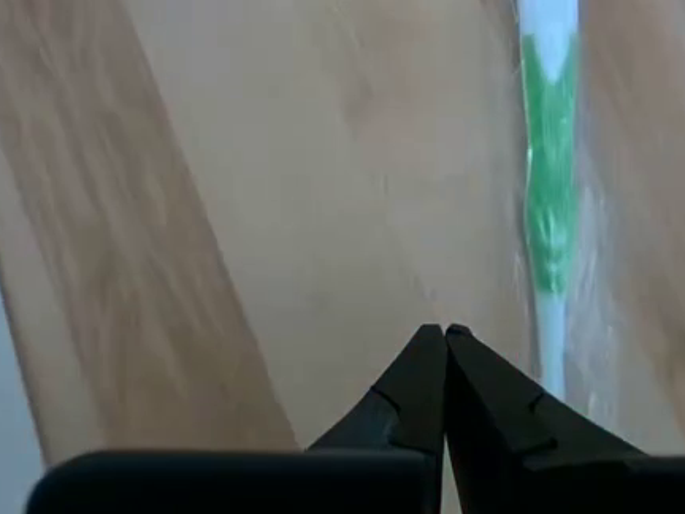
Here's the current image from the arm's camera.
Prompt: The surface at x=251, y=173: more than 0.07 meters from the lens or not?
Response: yes

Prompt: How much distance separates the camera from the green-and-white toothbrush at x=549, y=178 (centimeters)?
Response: I'd say 11.9 centimeters.

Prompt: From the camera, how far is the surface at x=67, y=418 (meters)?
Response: 0.137 meters from the camera.

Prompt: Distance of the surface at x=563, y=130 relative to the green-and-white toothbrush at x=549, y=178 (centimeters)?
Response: Best guess: 1.2 centimeters.

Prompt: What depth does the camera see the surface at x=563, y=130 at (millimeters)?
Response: 119 millimeters from the camera.

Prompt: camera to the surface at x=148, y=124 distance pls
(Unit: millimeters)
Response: Approximately 140 millimeters.

